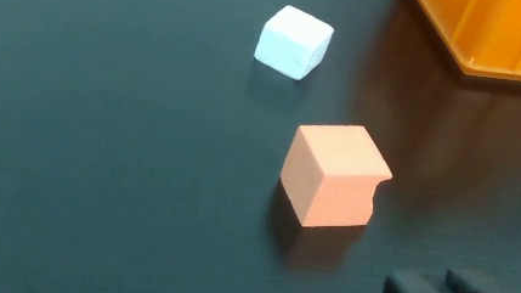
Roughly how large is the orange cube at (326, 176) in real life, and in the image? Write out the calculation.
Physical size ≈ 5.9 cm
Opposite edges: (281, 176), (391, 176)
Size in pixels = 391 − 281 = 110 px
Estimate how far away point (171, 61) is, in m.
0.473
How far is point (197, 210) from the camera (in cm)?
37.3
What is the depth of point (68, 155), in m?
0.388
